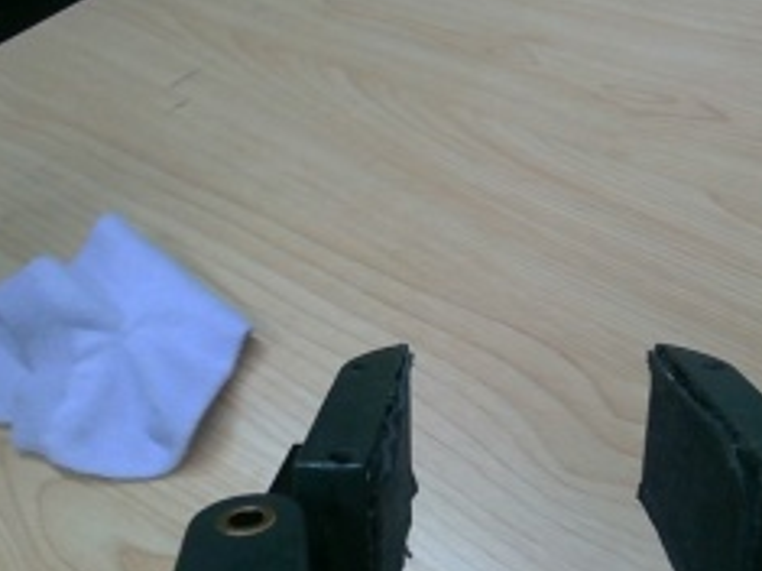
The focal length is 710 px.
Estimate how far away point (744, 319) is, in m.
0.237
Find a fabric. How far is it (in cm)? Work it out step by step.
Position in the image: (89, 355)
Edge pixels: (31, 451), (150, 243)
Span in pixels = √((150 − 31)² + (451 − 243)²) = 240 px
Real span ≈ 8.5 cm
Distance from the camera = focal length × real span ÷ span in pixels = 710 × 8.5 ÷ 240 = 25.1 cm
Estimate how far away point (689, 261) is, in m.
0.256
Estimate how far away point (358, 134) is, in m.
0.327
